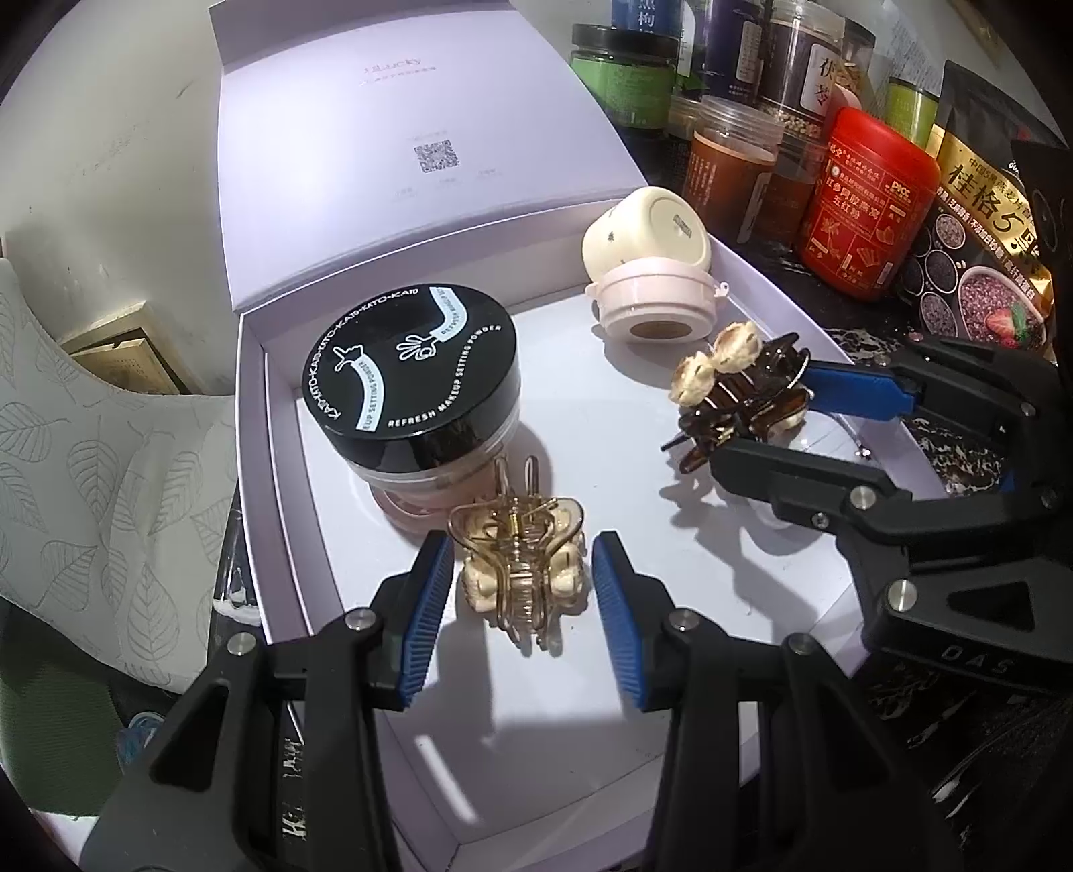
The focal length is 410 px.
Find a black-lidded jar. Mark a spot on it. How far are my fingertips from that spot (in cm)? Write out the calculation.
Where the fingertips would meet: at (523, 537), depth ≈ 13.1 cm
Black-lidded jar: at (411, 383), depth ≈ 11.0 cm
Forward = object depth − fingertip depth = 11.0 − 13.1 = -2.1 cm
Right of the fingertips ≈ -3.1 cm
Down from the fingertips ≈ -4.8 cm
Distance = √(forward² + right² + down²) = √((-2.1)² + (-3.1)² + (-4.8)²) = 6.1 cm
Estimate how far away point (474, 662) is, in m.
0.13
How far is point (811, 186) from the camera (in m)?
0.23
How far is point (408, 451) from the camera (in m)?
0.10
